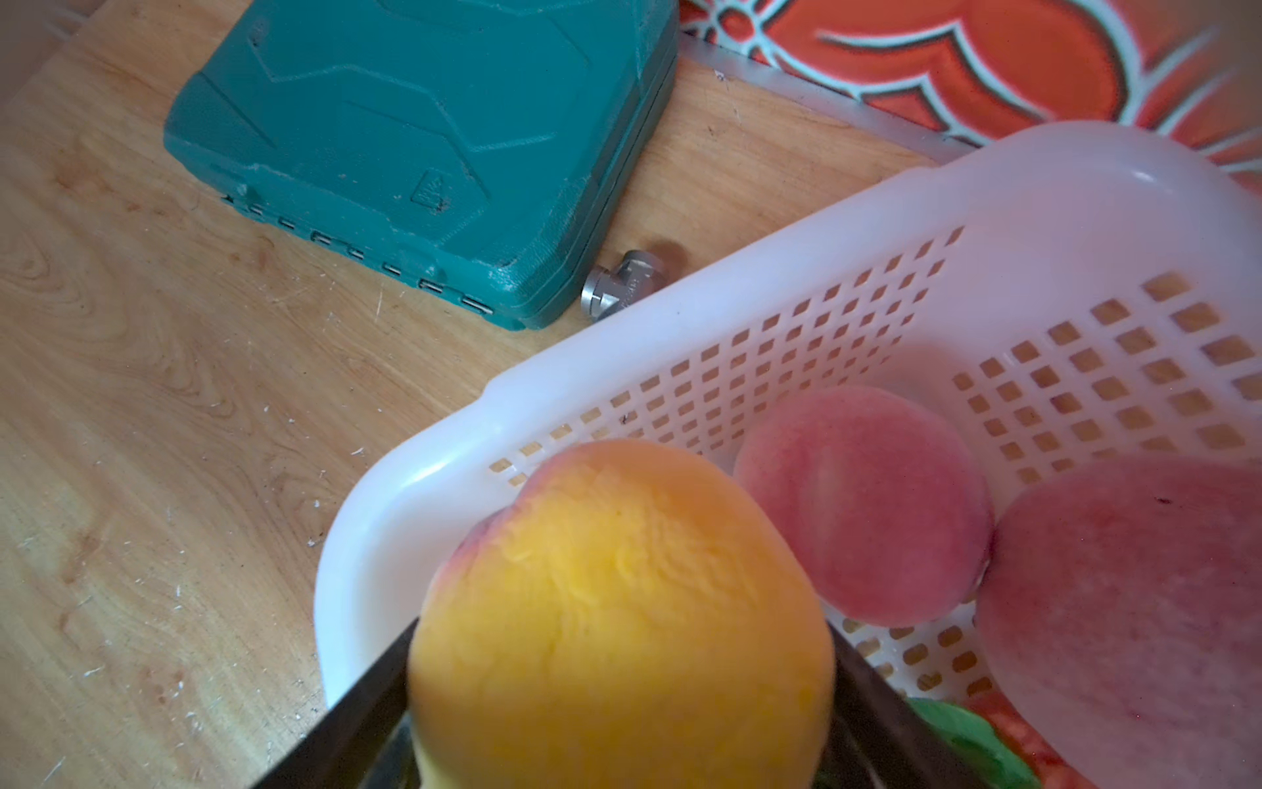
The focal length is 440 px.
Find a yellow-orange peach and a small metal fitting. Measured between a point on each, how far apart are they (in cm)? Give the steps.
Yellow-orange peach: pixel (615, 615), depth ≈ 6.5 cm
Small metal fitting: pixel (618, 283), depth ≈ 23.3 cm
Difference in the image plane ≈ 8.2 cm
Depth difference = 23.3 - 6.5 = 16.8 cm
Straight-line distance = √(difference in the image plane² + depth difference²) = √(8.2² + 16.8²) = 18.7 cm
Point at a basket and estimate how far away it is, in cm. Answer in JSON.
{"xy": [682, 356], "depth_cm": 13.2}
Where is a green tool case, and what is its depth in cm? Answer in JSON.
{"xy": [438, 137], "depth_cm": 21.7}
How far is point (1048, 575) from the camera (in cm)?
10.7
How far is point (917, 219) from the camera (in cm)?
12.7
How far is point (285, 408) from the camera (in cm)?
25.3
